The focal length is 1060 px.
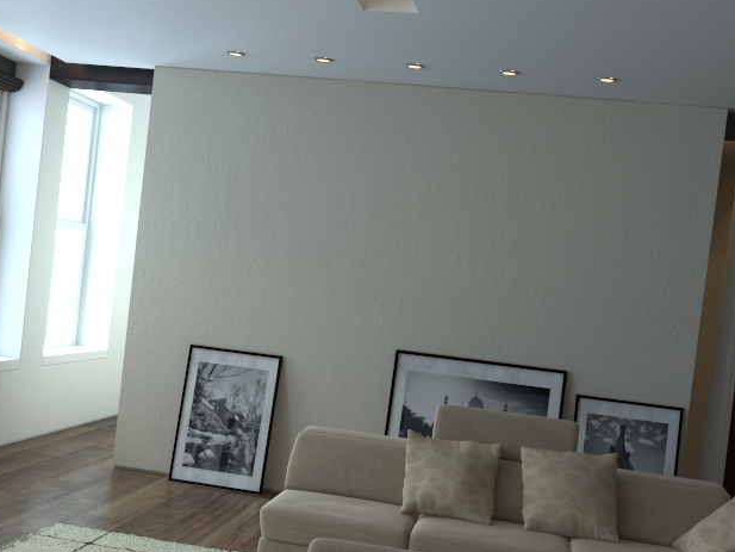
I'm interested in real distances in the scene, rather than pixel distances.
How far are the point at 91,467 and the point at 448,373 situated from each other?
8.88 ft

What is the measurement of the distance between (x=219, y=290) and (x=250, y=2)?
2.55m

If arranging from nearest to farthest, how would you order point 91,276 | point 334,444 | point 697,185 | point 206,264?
point 334,444, point 697,185, point 206,264, point 91,276

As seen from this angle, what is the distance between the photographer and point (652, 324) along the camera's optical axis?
7224mm

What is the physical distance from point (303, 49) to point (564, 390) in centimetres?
286

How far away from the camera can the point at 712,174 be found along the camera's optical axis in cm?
719

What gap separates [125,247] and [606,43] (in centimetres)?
573

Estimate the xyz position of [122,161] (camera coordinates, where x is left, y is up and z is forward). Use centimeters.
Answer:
(233, 109, 999)

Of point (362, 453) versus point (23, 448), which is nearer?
point (362, 453)

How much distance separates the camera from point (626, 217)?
7.27 metres

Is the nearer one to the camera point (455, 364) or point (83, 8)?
point (83, 8)

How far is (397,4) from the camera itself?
562 centimetres

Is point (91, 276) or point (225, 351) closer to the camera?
point (225, 351)

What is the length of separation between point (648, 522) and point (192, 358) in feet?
11.6

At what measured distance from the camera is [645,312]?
23.7 feet

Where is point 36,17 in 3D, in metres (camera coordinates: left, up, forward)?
(2.08, 1.62, 6.60)

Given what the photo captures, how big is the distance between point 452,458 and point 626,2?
8.03ft

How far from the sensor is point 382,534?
206 inches

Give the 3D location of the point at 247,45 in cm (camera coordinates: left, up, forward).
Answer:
(77, 147, 680)

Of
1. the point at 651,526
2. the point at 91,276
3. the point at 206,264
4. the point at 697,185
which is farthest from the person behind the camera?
the point at 91,276

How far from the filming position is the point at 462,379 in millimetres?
7361

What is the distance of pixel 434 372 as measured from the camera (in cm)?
740

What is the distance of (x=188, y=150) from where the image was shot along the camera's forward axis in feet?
25.4
